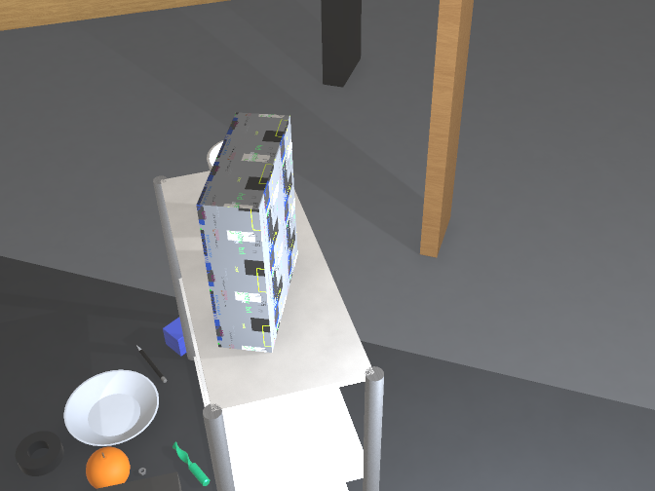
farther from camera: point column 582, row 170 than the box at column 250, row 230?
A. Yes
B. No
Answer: A
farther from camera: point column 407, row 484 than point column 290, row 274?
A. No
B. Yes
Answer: B
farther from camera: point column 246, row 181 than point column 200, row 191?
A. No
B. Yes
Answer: A
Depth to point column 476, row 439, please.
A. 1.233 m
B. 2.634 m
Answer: A
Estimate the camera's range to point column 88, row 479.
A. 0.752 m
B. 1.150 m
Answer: B
